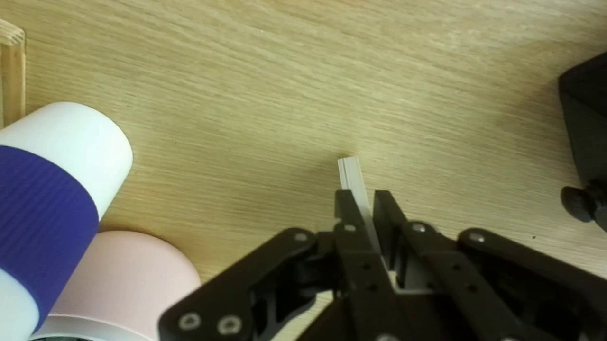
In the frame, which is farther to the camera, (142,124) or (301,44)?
(142,124)

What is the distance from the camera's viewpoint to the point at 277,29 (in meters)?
0.194

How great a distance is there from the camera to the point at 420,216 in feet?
0.895

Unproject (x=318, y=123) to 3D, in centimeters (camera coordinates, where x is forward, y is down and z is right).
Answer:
(22.8, -3.2, 1.0)

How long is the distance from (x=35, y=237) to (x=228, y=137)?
0.389 feet

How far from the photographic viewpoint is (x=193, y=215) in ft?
0.919

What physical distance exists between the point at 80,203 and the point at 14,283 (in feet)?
0.169

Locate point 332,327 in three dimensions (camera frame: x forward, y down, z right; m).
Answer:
(0.084, 0.038, 0.007)

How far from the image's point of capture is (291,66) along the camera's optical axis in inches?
8.11

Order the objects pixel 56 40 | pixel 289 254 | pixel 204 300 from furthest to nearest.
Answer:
pixel 56 40 → pixel 289 254 → pixel 204 300

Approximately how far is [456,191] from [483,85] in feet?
0.270

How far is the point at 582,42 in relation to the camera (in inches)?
7.62

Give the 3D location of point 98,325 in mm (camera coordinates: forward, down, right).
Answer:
(215, 95, -126)

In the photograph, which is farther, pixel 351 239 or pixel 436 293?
pixel 351 239

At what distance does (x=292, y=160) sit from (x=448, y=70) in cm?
11.4

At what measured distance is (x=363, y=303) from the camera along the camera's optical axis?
0.082 m

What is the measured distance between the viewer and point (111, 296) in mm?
230

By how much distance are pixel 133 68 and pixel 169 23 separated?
0.038 metres

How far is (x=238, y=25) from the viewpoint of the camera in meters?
0.194

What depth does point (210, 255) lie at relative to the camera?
1.009 feet

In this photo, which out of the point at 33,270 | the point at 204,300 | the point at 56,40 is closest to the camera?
the point at 204,300

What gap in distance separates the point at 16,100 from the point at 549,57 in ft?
1.043

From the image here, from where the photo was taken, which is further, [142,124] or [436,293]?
[142,124]
